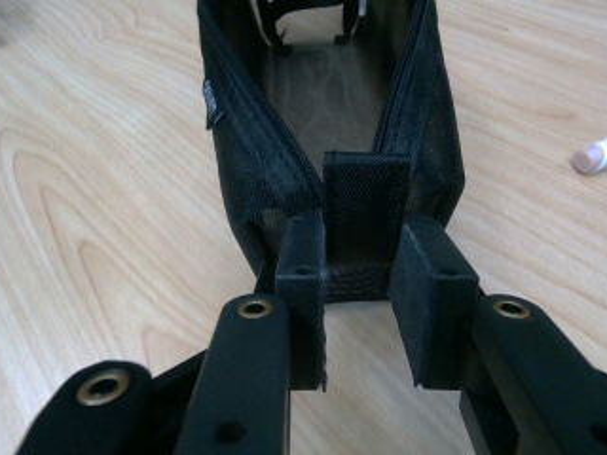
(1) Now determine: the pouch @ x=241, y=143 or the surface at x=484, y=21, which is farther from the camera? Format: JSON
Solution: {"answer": "surface at x=484, y=21"}
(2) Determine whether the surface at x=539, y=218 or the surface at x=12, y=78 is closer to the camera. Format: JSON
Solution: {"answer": "surface at x=539, y=218"}
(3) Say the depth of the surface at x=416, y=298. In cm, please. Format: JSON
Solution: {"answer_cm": 8.1}
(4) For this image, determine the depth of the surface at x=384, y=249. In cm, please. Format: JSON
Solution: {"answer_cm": 9.8}
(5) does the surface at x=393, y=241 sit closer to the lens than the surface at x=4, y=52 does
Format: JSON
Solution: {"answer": true}
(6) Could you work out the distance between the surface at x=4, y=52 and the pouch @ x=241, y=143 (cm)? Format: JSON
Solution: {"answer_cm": 30.7}
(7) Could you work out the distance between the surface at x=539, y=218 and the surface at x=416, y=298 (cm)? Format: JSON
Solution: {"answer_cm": 12.2}
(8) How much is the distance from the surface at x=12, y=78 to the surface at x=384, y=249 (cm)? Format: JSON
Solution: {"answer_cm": 30.5}
